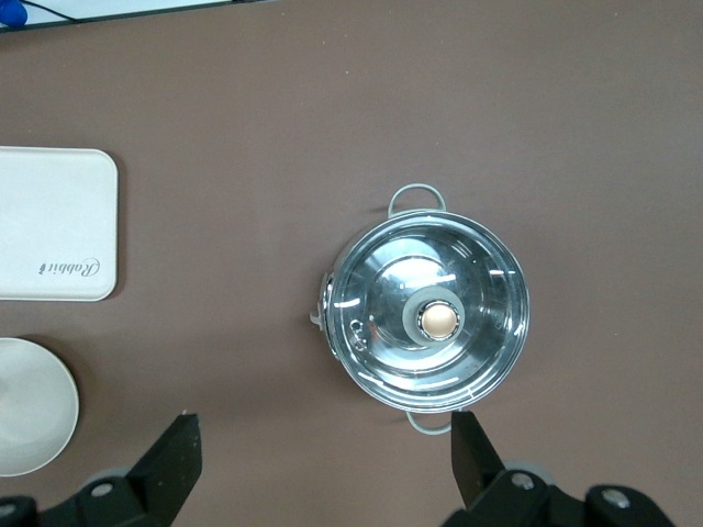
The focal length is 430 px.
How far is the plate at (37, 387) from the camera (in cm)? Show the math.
True size ≈ 17.5 cm
Edge pixels: (39, 346), (39, 468)
Apparent size = 468 - 346 = 122 px
Depth = focal length · true size / apparent size = 430 · 17.5 / 122 = 61.7 cm
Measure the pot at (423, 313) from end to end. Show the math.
True size ≈ 24.7 cm
Edge pixels: (352, 240), (501, 379)
Apparent size = √((501 - 352)² + (379 - 240)²) = 204 px
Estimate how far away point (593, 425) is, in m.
0.65
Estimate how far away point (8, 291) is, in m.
0.62
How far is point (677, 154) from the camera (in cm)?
64.3
